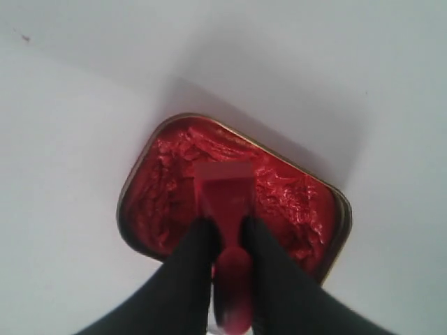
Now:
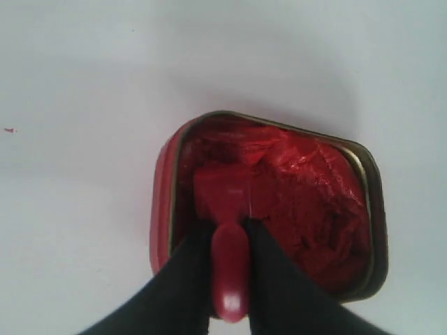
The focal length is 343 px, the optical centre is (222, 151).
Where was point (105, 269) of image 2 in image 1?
[73, 189]
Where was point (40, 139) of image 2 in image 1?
[50, 58]
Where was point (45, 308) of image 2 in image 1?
[14, 202]
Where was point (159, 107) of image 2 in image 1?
[165, 64]
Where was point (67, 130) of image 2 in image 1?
[76, 58]
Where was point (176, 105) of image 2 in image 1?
[182, 67]
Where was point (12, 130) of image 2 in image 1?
[28, 42]
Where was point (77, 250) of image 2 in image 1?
[54, 164]
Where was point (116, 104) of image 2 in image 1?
[127, 48]
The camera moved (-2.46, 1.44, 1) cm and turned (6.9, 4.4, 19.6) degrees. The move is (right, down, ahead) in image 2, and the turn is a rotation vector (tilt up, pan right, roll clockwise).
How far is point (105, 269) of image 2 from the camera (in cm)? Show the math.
Match in image 1: (73, 189)
Lens distortion: small
Without the rotation = (73, 189) rotated by (-6.9, -4.4, -19.6) degrees = (66, 289)
Disparity in x = 66 - 105 = -39 px
Pixels from centre = 66 - 222 = -156 px
Depth = (focal length · move right - pixels from centre · move ahead) / disparity = (343 · (-2.46) - (-156) · 1) / (-39) = (-843.78 - (-156)) / (-39) = -687.78 / (-39) = 17.6 cm
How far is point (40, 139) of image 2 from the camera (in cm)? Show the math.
Match in image 1: (50, 58)
Lens distortion: small
Without the rotation = (50, 58) rotated by (-6.9, -4.4, -19.6) degrees = (4, 166)
Disparity in x = 4 - 40 = -36 px
Pixels from centre = 4 - 222 = -218 px
Depth = (focal length · move right - pixels from centre · move ahead) / disparity = (343 · (-2.46) - (-218) · 1) / (-36) = (-843.78 - (-218)) / (-36) = -625.78 / (-36) = 17.4 cm
